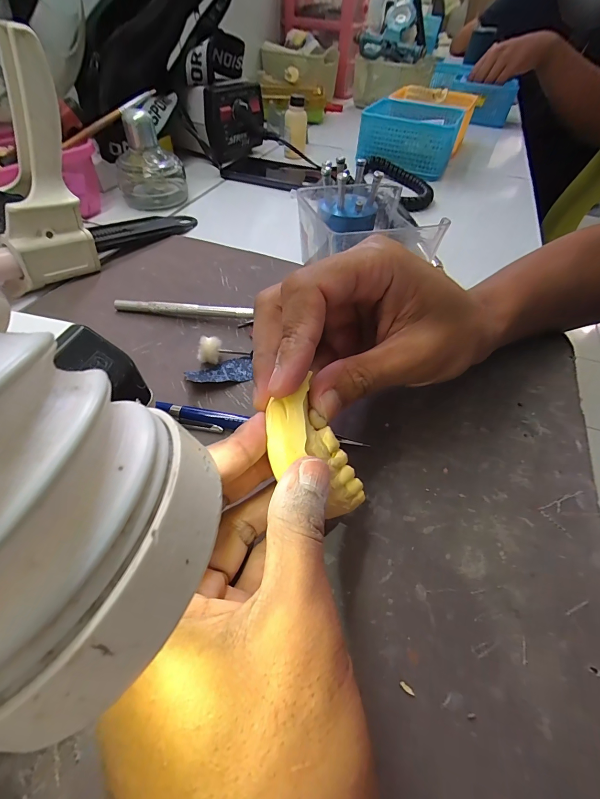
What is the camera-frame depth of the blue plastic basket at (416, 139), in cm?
50.9
